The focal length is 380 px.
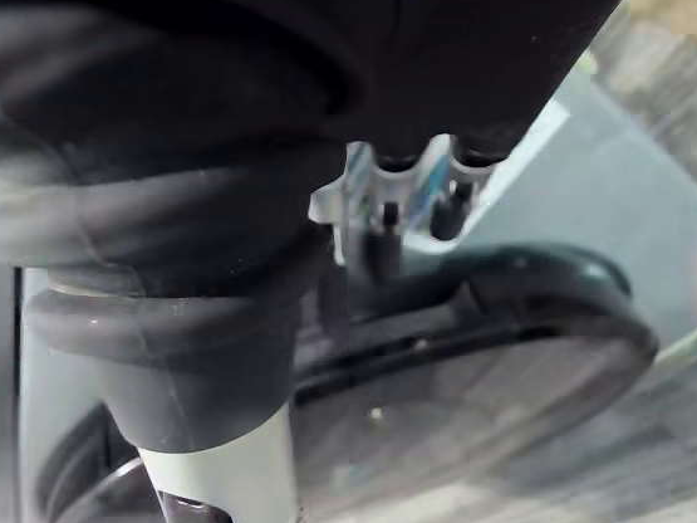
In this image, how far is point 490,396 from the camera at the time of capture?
0.251m

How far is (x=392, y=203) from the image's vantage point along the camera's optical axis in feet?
0.539

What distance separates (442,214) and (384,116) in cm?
9.1

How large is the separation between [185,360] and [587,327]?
243mm

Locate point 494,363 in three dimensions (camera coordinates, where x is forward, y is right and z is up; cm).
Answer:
(22.1, 8.5, -6.0)

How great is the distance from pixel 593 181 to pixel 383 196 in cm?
16.0

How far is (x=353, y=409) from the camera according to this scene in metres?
0.213

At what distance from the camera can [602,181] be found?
24.3cm

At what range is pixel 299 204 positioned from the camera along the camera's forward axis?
64 millimetres

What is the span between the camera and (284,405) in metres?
0.079

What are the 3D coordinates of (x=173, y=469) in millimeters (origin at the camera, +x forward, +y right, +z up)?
(72, -34, -40)

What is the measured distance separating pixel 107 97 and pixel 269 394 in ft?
0.181

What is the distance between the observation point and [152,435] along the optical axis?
6.7 centimetres

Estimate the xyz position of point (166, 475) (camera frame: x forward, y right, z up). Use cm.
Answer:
(7.3, -3.6, -4.2)

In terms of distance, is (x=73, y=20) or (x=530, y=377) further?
(x=530, y=377)

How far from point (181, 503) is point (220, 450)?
0.64 inches

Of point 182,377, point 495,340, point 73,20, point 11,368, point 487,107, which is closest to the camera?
point 73,20

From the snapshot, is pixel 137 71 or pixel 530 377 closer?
pixel 137 71

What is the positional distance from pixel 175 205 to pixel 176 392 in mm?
33

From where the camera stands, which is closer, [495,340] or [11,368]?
[11,368]

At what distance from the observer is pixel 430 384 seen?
0.710 feet

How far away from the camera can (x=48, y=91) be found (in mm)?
39

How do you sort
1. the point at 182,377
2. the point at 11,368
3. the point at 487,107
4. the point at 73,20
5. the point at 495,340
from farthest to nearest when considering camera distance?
the point at 495,340 → the point at 11,368 → the point at 487,107 → the point at 182,377 → the point at 73,20
